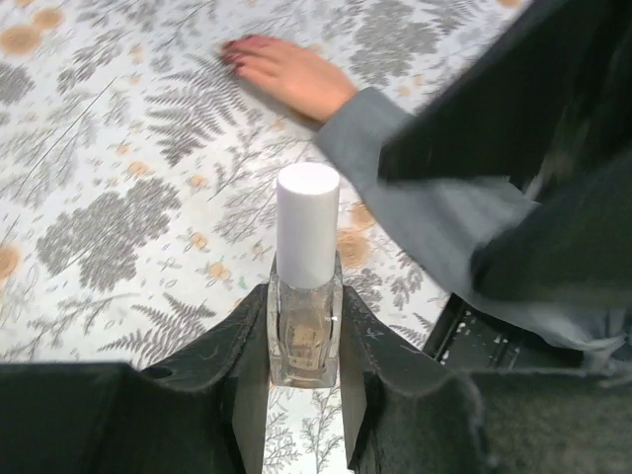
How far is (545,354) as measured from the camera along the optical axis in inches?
15.94

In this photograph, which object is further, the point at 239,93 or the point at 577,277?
the point at 239,93

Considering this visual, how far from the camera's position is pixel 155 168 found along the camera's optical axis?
41.4 centimetres

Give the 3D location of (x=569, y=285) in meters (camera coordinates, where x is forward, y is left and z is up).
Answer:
(0.072, -0.043, -0.008)

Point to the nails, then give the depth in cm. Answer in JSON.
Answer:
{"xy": [230, 55], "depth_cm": 46.3}

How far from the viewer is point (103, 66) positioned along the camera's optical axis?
448 millimetres

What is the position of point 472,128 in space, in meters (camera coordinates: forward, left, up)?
(0.122, -0.045, 0.031)

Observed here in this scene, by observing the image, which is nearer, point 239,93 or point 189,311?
point 189,311

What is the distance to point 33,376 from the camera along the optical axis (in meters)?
0.033

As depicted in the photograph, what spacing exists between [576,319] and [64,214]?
0.463 meters

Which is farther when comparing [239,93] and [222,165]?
[239,93]

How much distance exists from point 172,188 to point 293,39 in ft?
0.787

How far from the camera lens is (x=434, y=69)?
0.526 m

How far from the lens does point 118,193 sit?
39.8 centimetres

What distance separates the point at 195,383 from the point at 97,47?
502mm

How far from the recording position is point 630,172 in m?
0.065

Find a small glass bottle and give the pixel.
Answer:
[303,346]

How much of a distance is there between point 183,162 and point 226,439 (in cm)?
38.9

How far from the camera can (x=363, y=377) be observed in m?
0.073
